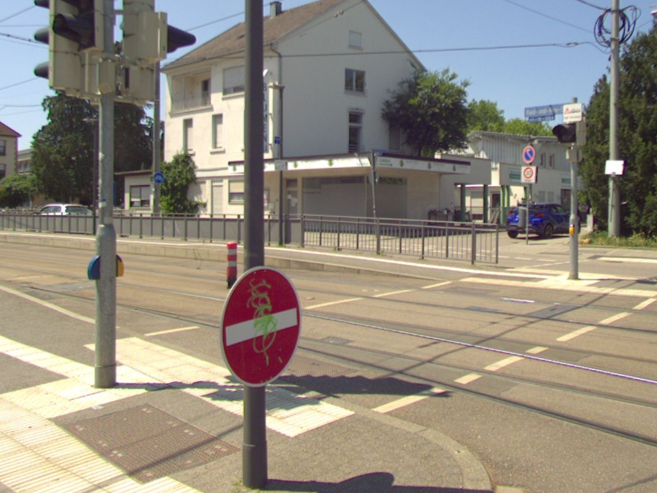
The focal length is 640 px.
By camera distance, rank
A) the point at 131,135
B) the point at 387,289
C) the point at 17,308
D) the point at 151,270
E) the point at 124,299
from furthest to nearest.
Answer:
the point at 131,135 → the point at 151,270 → the point at 387,289 → the point at 124,299 → the point at 17,308

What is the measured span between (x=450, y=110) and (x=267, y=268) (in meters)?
25.8

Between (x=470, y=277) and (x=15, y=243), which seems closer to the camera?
(x=470, y=277)

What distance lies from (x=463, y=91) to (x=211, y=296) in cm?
3032

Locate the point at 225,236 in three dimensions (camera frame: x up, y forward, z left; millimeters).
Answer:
(344, 20849, 3338)

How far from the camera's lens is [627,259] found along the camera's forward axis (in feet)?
59.8

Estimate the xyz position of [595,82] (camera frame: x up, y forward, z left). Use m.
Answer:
(5.79, 22.77, -9.71)

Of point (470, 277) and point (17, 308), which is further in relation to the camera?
point (470, 277)

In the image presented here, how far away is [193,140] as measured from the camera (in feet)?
131

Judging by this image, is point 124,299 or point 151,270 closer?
point 124,299

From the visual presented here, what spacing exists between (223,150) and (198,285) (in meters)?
26.8

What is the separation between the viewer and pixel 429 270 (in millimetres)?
13925

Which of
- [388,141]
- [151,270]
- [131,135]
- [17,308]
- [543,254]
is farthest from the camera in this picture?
[131,135]

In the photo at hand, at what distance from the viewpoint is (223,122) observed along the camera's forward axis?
37.9m

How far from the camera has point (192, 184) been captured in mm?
40279

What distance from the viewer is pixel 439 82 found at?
39216 millimetres

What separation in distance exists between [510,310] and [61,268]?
11.3 metres

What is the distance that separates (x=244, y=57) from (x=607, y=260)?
17.2m

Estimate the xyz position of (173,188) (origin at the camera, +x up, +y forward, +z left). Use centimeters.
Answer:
(360, 4097, 989)

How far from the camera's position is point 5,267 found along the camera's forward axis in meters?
16.3

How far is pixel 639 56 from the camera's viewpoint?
21.7 metres

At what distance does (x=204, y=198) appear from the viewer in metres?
39.5

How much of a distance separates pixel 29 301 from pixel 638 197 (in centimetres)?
1864
